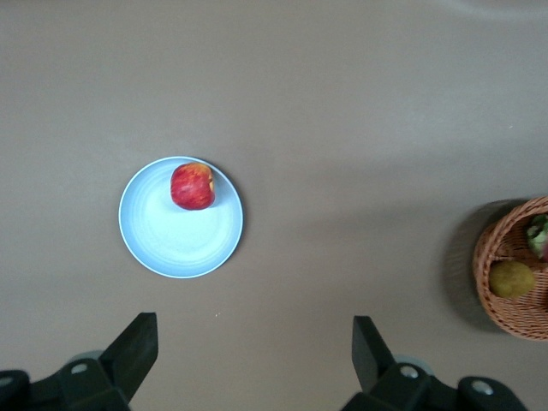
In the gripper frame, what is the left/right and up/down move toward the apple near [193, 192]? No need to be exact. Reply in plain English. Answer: Needs 116 mm to the left and 58 mm up to point at the apple near [193, 192].
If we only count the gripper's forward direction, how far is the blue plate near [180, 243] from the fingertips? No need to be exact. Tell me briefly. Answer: 392 mm or so.
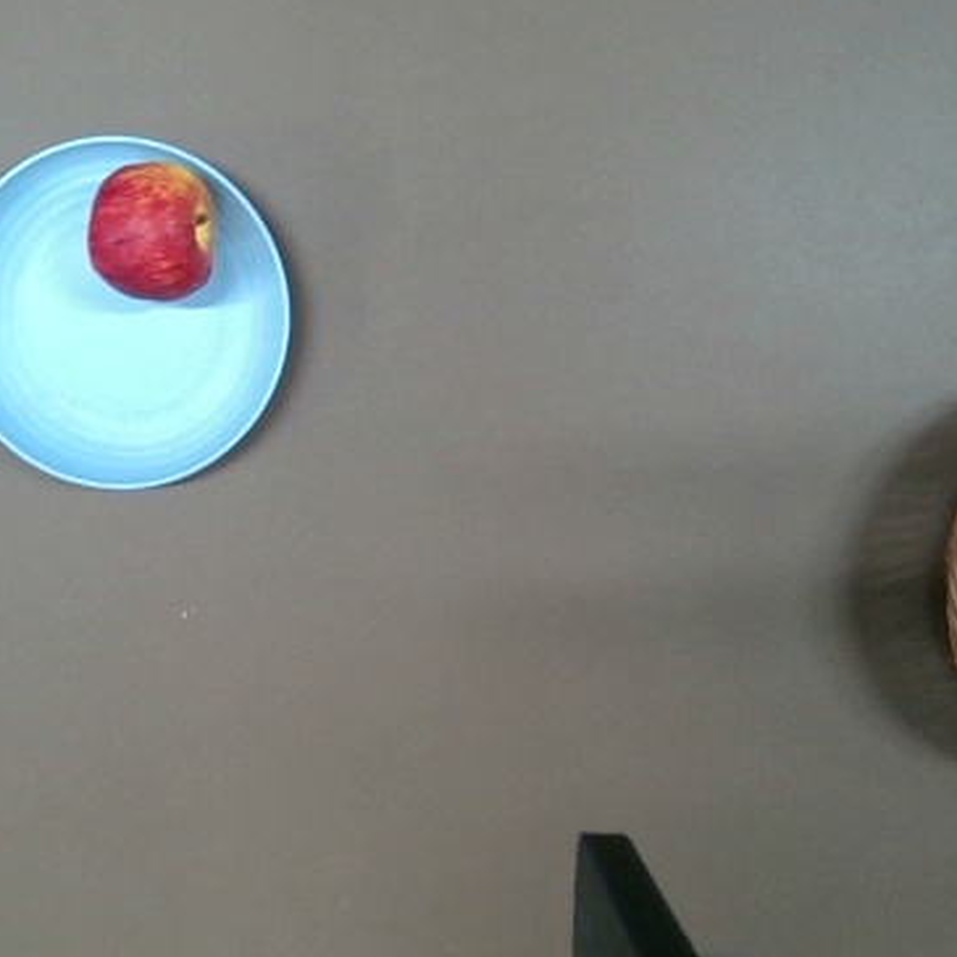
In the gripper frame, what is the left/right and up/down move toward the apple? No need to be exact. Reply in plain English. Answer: Needs 92 mm to the left and 182 mm up to point at the apple.
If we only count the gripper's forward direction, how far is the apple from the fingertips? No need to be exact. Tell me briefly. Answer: 394 mm or so.
